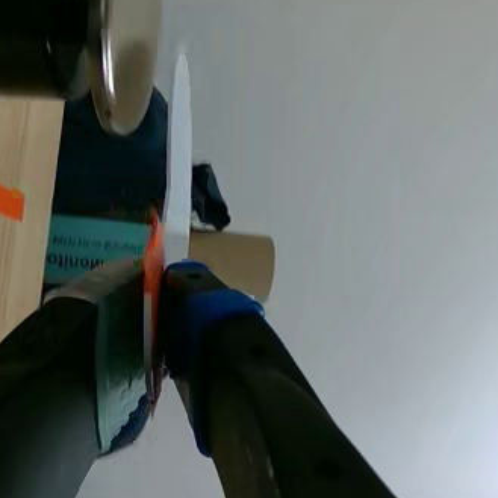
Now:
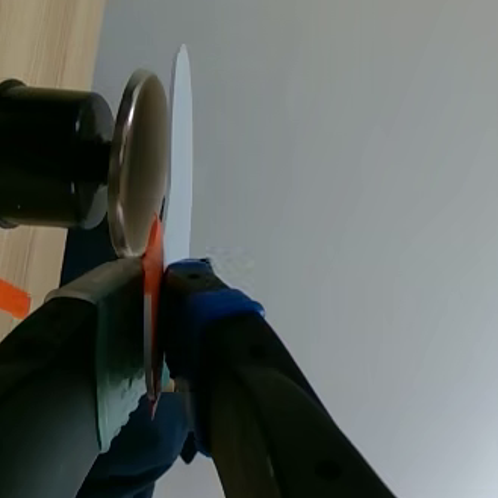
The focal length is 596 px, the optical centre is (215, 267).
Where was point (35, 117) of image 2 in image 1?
out of view
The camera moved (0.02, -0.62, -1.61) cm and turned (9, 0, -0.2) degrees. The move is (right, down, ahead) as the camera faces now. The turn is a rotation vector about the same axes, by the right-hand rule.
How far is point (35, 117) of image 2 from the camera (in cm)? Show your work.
Same point in image 1: out of view, so can't triangulate
Estimated depth ~ 14.3 cm
